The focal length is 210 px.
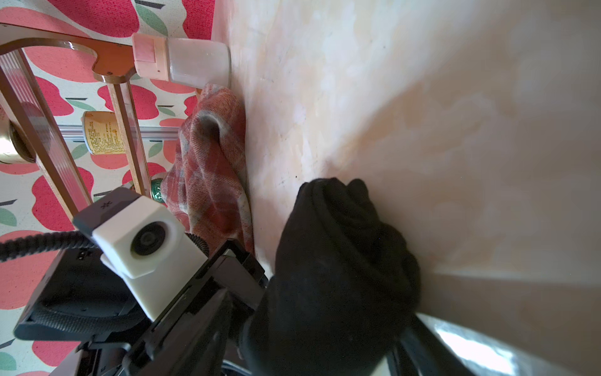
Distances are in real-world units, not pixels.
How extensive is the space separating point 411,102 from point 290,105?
0.098 meters

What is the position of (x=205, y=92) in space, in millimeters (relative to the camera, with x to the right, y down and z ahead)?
(-128, -113, 282)

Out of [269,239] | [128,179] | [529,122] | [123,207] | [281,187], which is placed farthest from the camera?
[128,179]

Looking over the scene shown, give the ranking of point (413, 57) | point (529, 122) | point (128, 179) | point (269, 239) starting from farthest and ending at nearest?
point (128, 179), point (269, 239), point (413, 57), point (529, 122)

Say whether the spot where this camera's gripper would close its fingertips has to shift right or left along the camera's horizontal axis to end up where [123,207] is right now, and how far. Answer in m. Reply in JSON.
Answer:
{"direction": "left", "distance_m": 0.094}

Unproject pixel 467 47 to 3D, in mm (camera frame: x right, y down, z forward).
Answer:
(50, -38, 63)

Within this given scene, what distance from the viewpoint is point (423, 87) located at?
0.075 m

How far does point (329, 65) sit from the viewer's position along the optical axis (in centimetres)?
11.8

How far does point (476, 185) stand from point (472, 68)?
0.033 m

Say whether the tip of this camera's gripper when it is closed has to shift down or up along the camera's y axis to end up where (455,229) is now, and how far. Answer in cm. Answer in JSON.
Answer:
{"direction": "up", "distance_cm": 3.6}

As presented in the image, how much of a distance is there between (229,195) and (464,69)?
9.89 inches

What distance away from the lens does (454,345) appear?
2.87 inches

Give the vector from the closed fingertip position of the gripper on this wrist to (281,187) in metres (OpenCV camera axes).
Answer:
(-0.018, -0.047, 0.090)

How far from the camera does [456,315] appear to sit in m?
0.072

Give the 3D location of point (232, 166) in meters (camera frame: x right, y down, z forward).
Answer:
(-0.089, -0.020, 0.271)

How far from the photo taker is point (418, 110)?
0.255 ft

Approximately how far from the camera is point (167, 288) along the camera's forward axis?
13.5cm

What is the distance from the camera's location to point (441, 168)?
0.073m

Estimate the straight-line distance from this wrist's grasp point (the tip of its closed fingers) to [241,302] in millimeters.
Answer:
69

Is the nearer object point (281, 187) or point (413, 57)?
point (413, 57)

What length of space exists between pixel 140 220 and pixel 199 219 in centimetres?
20.3

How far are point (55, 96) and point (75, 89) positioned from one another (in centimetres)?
6.3

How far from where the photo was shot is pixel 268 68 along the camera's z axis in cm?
19.1

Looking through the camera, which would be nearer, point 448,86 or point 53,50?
point 448,86

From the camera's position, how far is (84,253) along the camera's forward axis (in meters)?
0.141

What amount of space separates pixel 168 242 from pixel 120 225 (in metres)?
0.026

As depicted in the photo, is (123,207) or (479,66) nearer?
(479,66)
